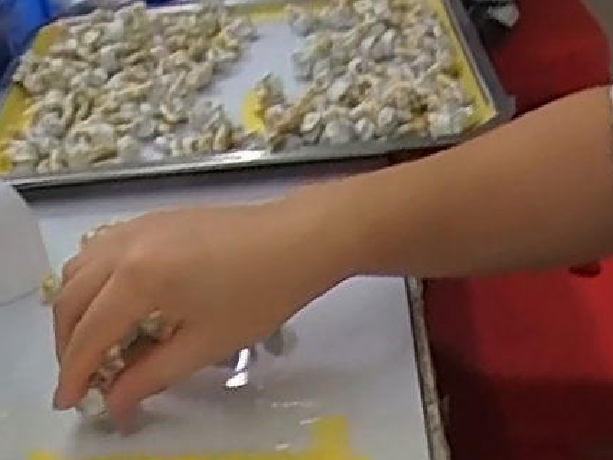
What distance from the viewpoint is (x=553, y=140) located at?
0.443 metres

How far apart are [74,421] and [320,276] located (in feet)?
0.417

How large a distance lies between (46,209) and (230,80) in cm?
18.3

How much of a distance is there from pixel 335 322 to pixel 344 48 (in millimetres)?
278

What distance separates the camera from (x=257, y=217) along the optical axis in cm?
37.5

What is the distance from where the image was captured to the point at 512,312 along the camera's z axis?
0.674 m

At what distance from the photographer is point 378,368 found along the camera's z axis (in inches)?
16.63

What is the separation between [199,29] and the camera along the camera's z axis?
701 millimetres

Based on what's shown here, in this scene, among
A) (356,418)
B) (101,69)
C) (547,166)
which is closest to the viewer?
(356,418)

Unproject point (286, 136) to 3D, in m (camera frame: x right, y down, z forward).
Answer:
(-0.013, -0.058, 0.549)

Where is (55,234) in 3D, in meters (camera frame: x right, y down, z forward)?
(-0.156, 0.003, 0.544)

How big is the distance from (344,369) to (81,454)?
0.127 metres

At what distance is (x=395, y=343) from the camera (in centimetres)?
43.5

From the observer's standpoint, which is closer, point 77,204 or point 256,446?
point 256,446

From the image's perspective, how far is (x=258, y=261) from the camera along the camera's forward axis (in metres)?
0.363

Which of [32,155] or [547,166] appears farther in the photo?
[32,155]

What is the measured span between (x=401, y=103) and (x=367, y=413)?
0.237 metres

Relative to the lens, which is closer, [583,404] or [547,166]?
[547,166]

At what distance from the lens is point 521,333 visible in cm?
68.6

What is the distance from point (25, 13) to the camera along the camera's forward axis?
0.719 meters

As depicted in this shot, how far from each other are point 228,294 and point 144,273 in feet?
0.115

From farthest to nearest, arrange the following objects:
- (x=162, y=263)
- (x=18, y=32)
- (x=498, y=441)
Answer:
(x=498, y=441)
(x=18, y=32)
(x=162, y=263)

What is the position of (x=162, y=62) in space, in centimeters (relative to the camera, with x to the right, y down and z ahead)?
(-10.8, -12.5, 65.8)
